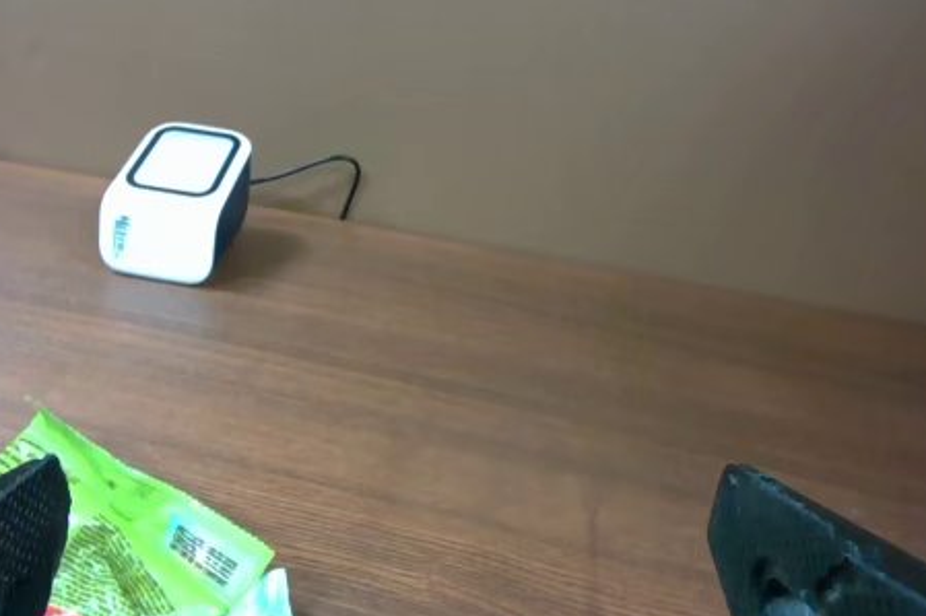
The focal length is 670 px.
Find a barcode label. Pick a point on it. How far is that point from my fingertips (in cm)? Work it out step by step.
Where the fingertips would meet: pixel (388, 494), depth ≈ 9.5 cm
Barcode label: pixel (205, 557), depth ≈ 26.3 cm
Ahead = object depth - fingertip depth = 26.3 - 9.5 = 16.8 cm
Right of the fingertips ≈ -7.3 cm
Down from the fingertips ≈ 8.7 cm
Distance = √(ahead² + right² + down²) = √(16.8² + (-7.3)² + 8.7²) = 20.3 cm
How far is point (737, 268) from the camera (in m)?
0.603
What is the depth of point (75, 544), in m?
0.257
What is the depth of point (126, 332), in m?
0.436
